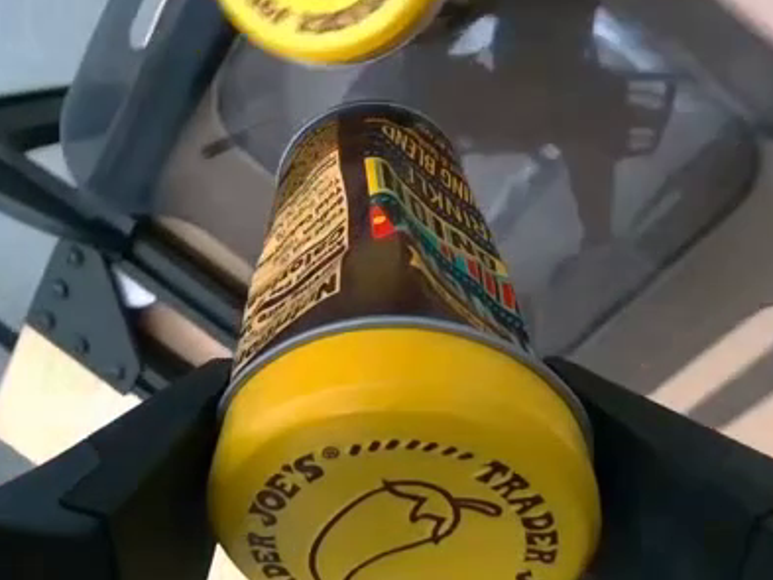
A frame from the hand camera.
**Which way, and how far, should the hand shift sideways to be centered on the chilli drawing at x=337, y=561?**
0.9 cm left.

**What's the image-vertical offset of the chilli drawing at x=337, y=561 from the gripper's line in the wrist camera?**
0.2 cm down.

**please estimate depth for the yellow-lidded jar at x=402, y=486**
6.9 cm.

